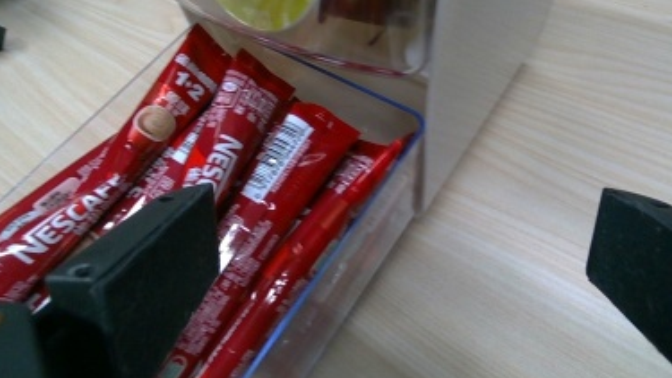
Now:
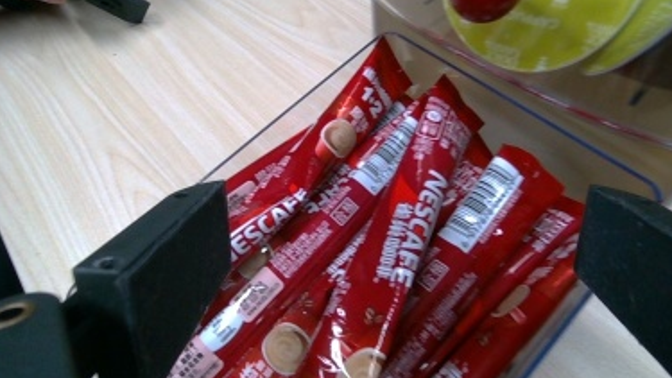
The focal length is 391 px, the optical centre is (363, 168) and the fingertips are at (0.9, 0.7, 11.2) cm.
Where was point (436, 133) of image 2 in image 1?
[230, 101]
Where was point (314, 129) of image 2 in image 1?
[130, 119]
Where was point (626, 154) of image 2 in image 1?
[396, 95]
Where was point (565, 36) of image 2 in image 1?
out of view
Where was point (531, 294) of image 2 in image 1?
[311, 227]
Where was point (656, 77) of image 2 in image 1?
[371, 16]
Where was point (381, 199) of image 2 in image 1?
[182, 169]
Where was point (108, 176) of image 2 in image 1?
out of view
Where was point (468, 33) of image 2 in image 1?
[229, 4]
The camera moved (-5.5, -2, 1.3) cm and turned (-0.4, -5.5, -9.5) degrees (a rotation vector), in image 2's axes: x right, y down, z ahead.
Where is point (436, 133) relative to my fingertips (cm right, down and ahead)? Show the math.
In image 1: (230, 101)
Lens distortion: small
Without the rotation = (230, 101) rotated by (0.4, 5.5, 9.5) degrees = (283, 82)
Disparity in x = 283 − 436 = -153 px
Pixels from centre = 283 − 363 = -80 px
Depth = (focal length × move right − pixels from centre × move ahead) ÷ disparity = (391 × (-5.5) − (-80) × 1.3) ÷ (-153) = (-2150.5 − (-104)) ÷ (-153) = -2046.5 ÷ (-153) = 13.4 cm
Right of the camera = (x − centre x) × depth ÷ focal length = (436 − 363) × 13.4 ÷ 391 = 2.5 cm
Down from the camera = (y − centre y) × depth ÷ focal length = (133 − 168) × 13.4 ÷ 391 = -1.2 cm
From the fingertips = (right, down, depth) − fingertips = (2.5, -1.2, 13.4) − (0.9, 0.7, 11.2) = (1.6, -1.9, 2.2) cm
Between the fingers? no
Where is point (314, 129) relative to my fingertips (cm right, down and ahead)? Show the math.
In image 1: (130, 119)
Lens distortion: small
Without the rotation = (130, 119) rotated by (0.4, 5.5, 9.5) degrees = (189, 86)
Disparity in x = 189 − 314 = -125 px
Pixels from centre = 189 − 363 = -174 px
Depth = (focal length × move right − pixels from centre × move ahead) ÷ disparity = (391 × (-5.5) − (-174) × 1.3) ÷ (-125) = (-2150.5 − (-226.2)) ÷ (-125) = -1924.3 ÷ (-125) = 15.4 cm
Right of the camera = (x − centre x) × depth ÷ focal length = (314 − 363) × 15.4 ÷ 391 = -1.9 cm
Down from the camera = (y − centre y) × depth ÷ focal length = (129 − 168) × 15.4 ÷ 391 = -1.5 cm
From the fingertips = (right, down, depth) − fingertips = (-1.9, -1.5, 15.4) − (0.9, 0.7, 11.2) = (-2.8, -2.2, 4.2) cm
Between the fingers? no
